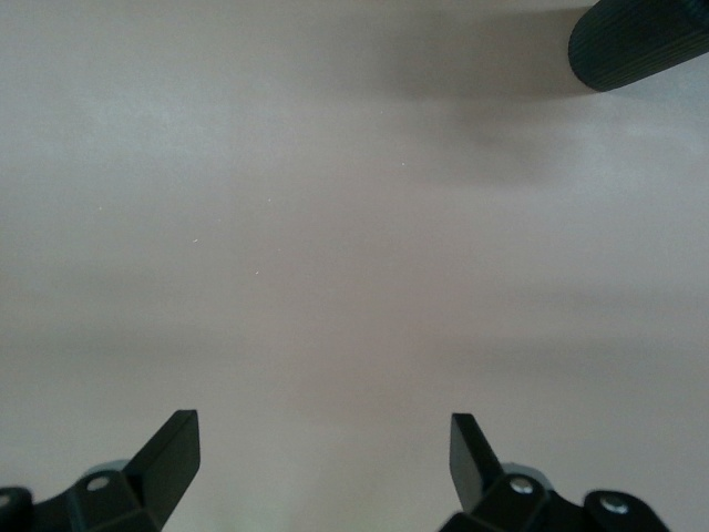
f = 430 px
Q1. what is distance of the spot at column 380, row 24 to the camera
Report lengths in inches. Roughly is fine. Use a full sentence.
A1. Relative to the camera, the spot at column 380, row 24 sits at a depth of 20 in.

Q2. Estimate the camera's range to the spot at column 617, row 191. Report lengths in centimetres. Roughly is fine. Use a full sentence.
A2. Looking through the camera, the spot at column 617, row 191 is about 52 cm away.

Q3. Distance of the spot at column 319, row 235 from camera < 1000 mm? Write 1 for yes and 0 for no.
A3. 1

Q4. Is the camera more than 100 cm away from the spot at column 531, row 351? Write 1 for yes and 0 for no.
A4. 0

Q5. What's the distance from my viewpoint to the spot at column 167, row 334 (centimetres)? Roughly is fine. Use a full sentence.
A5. Relative to the camera, the spot at column 167, row 334 sits at a depth of 58 cm.

